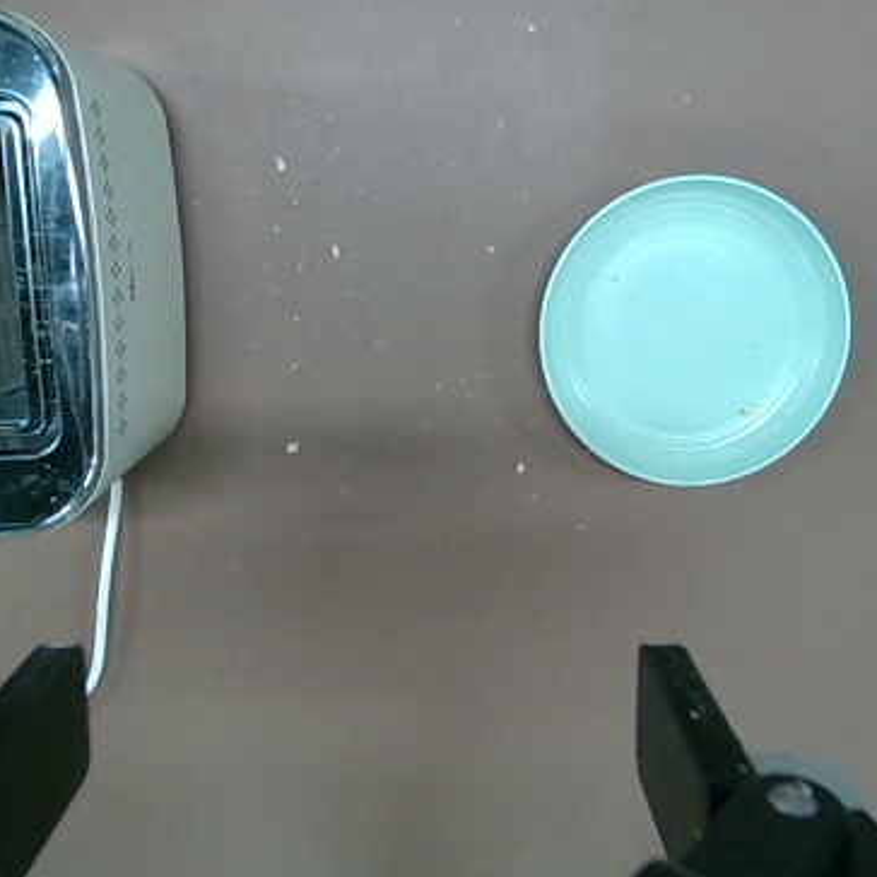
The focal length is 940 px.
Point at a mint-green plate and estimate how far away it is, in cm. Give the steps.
Location: (697, 302)
Edge pixels: (540, 331), (849, 331)
Span in the image = 849 - 540 = 309 px
Physical span ≈ 19.6 cm
Depth = focal length * physical span / span in the image = 940 * 19.6 / 309 = 59.6 cm
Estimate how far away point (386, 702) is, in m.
0.637
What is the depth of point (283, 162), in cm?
59.8
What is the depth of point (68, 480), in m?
0.436
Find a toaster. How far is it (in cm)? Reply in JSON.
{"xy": [22, 145], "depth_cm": 41.6}
